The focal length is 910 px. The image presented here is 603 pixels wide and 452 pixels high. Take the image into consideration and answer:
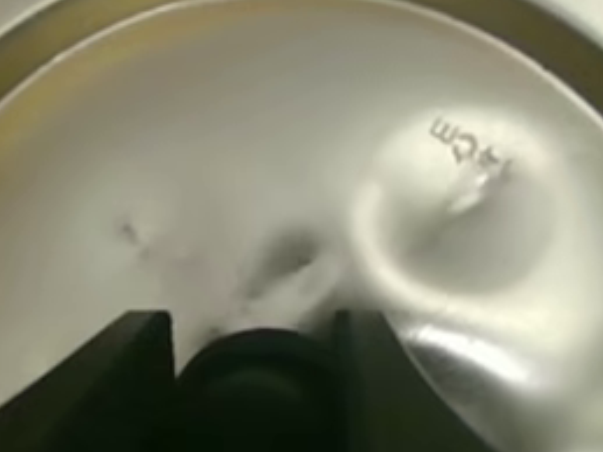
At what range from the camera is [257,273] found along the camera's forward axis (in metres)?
0.140

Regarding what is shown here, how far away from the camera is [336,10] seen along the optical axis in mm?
137

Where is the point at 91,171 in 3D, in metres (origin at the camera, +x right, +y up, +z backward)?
(-0.032, 0.009, -0.142)

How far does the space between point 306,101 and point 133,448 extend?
0.056 m

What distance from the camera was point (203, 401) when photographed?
121 mm

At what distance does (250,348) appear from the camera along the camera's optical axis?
12.6 centimetres

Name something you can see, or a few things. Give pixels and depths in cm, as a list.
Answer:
- lid (522, 196): 13.4 cm

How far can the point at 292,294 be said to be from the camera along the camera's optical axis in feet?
0.455

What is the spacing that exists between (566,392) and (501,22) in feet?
0.182

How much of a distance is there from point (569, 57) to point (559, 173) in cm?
1.8

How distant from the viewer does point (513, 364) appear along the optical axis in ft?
0.439

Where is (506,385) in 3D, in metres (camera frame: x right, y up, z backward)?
(0.030, -0.023, -0.134)

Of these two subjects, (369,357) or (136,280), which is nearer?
(369,357)

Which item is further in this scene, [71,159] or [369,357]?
[71,159]

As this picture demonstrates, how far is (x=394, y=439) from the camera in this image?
0.091m

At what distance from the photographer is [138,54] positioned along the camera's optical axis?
14.1cm

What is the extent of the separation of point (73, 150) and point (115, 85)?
12 millimetres
